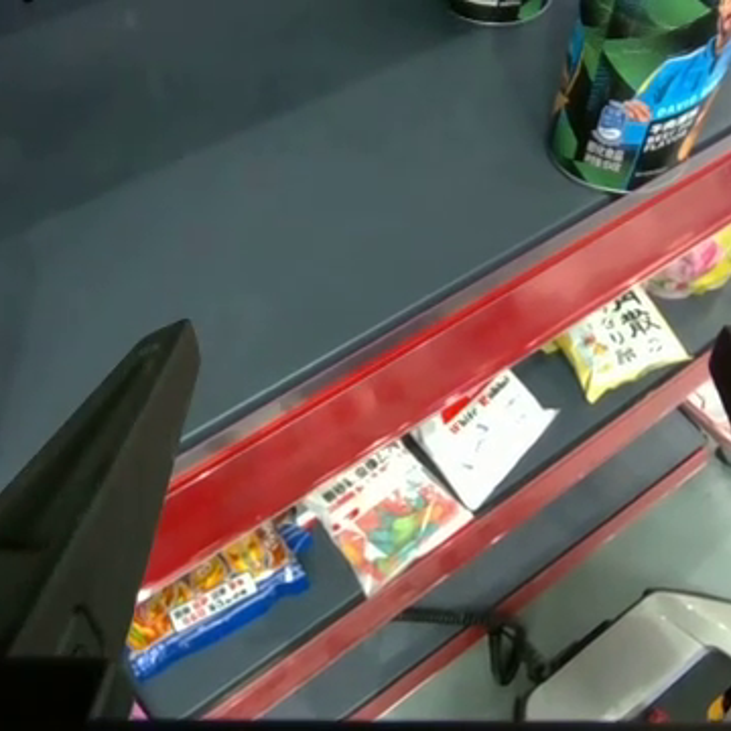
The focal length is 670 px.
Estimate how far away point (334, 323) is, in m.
0.268
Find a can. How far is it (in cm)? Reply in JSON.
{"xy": [650, 47], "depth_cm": 24.6}
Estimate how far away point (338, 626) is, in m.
0.604
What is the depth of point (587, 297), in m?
0.305
